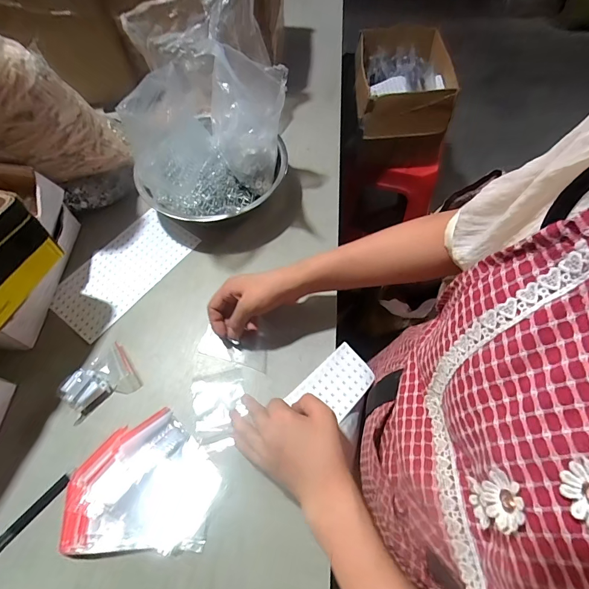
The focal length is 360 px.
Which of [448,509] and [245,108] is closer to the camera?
[448,509]

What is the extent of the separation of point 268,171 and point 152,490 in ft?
1.576

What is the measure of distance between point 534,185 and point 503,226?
0.042 m

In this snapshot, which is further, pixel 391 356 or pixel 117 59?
pixel 117 59

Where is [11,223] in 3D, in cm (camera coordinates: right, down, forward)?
(-31.9, -8.0, 40.2)

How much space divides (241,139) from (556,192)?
39.6cm

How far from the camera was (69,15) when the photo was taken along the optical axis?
66.2 cm

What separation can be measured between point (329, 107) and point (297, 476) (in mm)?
752

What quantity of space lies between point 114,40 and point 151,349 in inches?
25.91

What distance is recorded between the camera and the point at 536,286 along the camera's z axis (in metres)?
0.196

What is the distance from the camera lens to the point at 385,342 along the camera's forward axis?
1283mm

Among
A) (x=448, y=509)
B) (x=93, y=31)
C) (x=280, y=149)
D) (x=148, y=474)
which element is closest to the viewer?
(x=448, y=509)

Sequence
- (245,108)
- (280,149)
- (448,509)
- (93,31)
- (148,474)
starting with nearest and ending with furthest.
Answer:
(448,509) → (148,474) → (245,108) → (280,149) → (93,31)

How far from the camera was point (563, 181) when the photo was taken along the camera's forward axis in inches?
9.42

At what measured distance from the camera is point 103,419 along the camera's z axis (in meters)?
0.460

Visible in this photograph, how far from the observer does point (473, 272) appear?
0.804 feet

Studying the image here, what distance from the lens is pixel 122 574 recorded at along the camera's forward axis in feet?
1.247

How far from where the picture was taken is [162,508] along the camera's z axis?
15.90 inches

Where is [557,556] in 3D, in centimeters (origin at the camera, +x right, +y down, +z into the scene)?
(12.1, 12.1, 16.4)

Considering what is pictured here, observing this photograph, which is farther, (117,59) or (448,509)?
(117,59)

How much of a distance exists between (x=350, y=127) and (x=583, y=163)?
887mm

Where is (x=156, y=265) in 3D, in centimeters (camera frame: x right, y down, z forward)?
(-22.6, -4.7, 58.1)

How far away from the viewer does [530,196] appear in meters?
0.259
